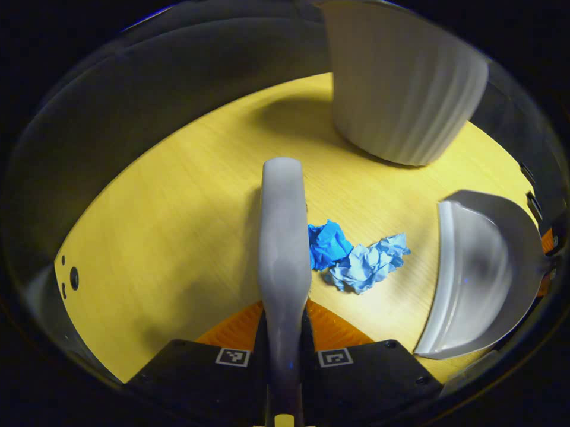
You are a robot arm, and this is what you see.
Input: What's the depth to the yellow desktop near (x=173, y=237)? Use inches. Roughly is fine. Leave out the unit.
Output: 8
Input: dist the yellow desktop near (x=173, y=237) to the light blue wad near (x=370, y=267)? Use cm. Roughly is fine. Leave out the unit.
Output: 21
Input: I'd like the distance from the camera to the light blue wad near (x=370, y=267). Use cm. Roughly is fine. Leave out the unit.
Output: 15
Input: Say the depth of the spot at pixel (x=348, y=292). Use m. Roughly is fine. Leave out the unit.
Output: 0.15
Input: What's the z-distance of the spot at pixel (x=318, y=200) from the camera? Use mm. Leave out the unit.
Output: 207
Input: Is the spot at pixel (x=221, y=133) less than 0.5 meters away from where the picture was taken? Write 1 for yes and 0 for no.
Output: 1
